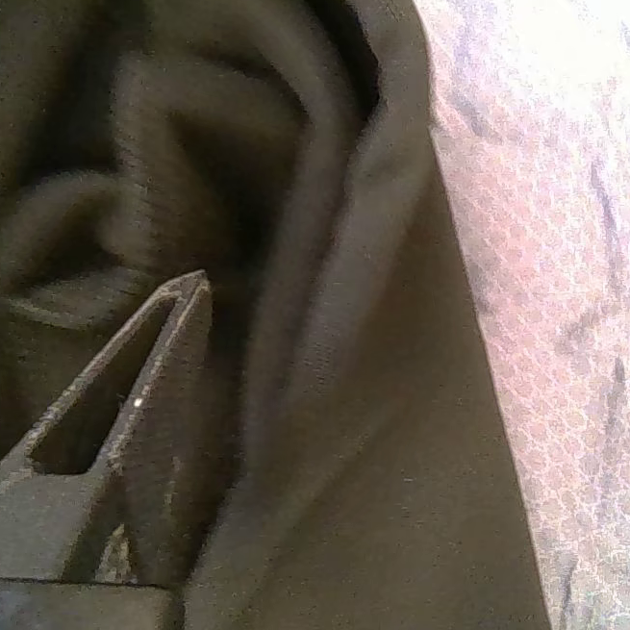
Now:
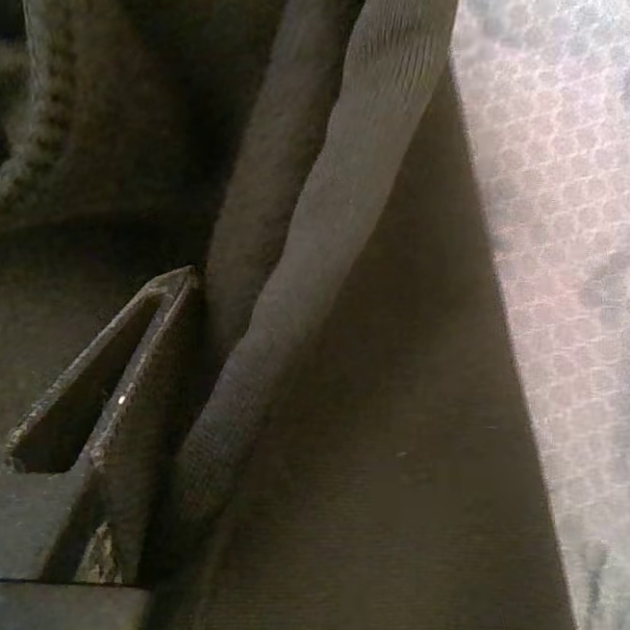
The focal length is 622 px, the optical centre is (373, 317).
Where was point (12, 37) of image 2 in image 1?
[108, 169]
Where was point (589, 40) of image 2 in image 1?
[560, 136]
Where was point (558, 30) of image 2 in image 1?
[534, 128]
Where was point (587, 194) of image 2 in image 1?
[559, 264]
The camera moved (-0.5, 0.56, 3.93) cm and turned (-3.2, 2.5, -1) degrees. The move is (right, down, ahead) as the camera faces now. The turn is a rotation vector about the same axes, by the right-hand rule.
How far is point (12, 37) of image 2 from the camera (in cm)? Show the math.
Same point in image 1: (108, 169)
Lens distortion: small
Without the rotation = (108, 169) rotated by (3.2, -2.5, 1) degrees = (74, 123)
Disparity in y = 123 - 37 = 86 px
Pixels from centre = 123 - 317 = -194 px
Depth = (focal length * move down - pixels from centre * move ahead) / disparity = (622 * 0.56 - (-194) * 3.93) / 86 = (348.32 - (-762.42)) / 86 = 1110.74 / 86 = 12.9 cm
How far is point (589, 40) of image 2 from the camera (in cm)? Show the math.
Same point in image 1: (560, 136)
Lens distortion: small
Without the rotation = (560, 136) rotated by (3.2, -2.5, 1) degrees = (537, 103)
Disparity in y = 103 - 40 = 63 px
Pixels from centre = 103 - 317 = -214 px
Depth = (focal length * move down - pixels from centre * move ahead) / disparity = (622 * 0.56 - (-214) * 3.93) / 63 = (348.32 - (-841.02)) / 63 = 1189.34 / 63 = 18.9 cm
